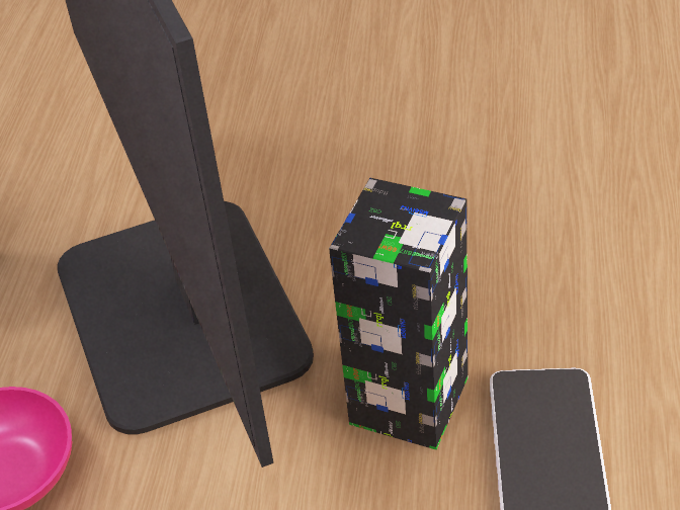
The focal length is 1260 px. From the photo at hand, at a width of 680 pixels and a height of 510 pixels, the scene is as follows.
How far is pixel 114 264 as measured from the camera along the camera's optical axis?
1.081m

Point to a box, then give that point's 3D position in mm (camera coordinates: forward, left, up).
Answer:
[403, 310], at (834, -42, -36)

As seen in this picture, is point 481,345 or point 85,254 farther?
point 85,254

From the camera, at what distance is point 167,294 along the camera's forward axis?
105.1 centimetres

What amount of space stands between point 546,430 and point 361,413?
0.447 ft

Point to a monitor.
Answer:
(135, 266)

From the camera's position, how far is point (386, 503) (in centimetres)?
90.3

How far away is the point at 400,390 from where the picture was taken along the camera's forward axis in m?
0.897

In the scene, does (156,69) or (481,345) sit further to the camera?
(481,345)

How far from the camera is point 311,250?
1.090 meters

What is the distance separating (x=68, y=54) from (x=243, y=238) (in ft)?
1.195

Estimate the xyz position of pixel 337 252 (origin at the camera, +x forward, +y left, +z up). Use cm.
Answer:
(82.0, 0.2, 0.2)

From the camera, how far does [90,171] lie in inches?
46.70

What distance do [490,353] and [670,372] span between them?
137 millimetres

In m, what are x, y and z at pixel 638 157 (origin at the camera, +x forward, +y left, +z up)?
(1.142, -0.268, 0.088)

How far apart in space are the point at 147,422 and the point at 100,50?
11.07 inches

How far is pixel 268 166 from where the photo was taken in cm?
117.2

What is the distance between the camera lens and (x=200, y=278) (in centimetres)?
77.1

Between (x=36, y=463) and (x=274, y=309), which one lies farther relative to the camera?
(x=274, y=309)
